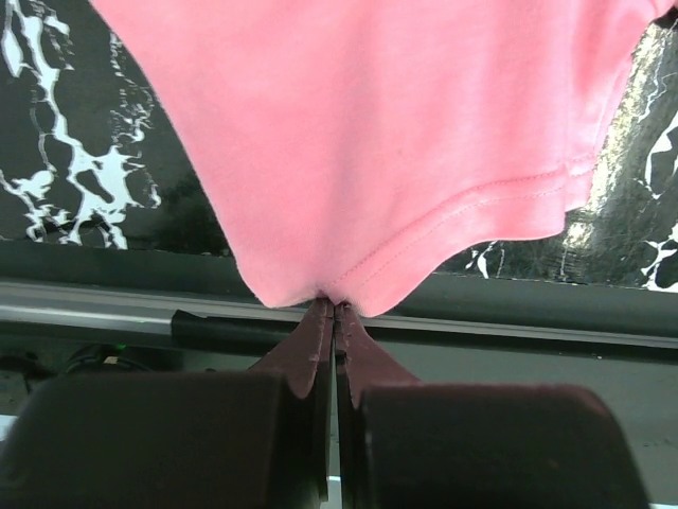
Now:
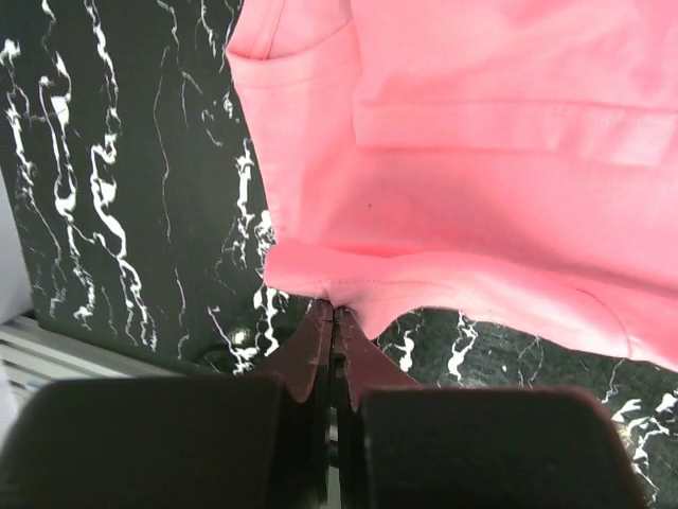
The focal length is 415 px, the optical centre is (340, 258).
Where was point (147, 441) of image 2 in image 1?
on the gripper
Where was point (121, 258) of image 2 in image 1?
out of view
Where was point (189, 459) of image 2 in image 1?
on the gripper
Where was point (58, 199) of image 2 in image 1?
out of view
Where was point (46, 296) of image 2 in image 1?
out of view
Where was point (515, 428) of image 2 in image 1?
on the gripper
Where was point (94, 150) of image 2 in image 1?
out of view
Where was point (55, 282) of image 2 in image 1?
out of view
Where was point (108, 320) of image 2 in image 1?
out of view
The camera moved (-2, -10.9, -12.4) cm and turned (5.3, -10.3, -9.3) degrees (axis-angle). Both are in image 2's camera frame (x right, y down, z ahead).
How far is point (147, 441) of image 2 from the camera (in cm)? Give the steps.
Same point in image 1: it moves with the camera, so can't triangulate
Depth by eye ~ 3.1 cm
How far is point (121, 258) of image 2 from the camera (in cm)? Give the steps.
Same point in image 1: out of view, so can't triangulate
Depth by eye ~ 32.8 cm
